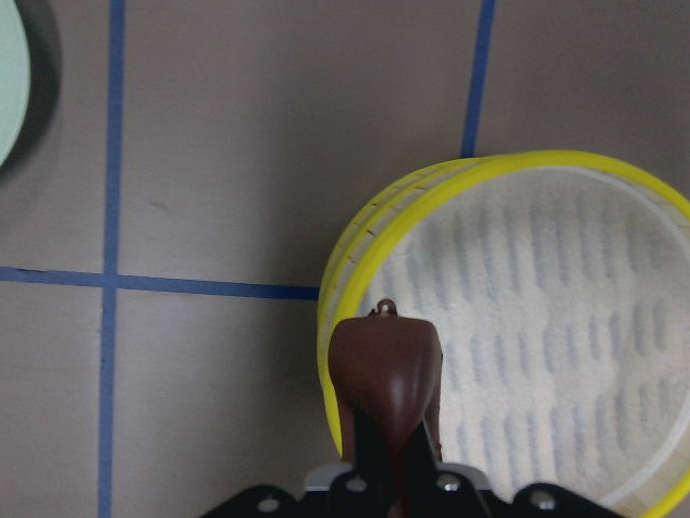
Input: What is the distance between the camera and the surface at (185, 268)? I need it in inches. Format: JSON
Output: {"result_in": 14.0}
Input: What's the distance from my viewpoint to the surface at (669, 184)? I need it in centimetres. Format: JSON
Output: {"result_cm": 36.6}
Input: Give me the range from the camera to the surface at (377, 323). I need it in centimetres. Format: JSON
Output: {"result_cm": 14.9}
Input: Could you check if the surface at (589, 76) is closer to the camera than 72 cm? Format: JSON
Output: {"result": true}
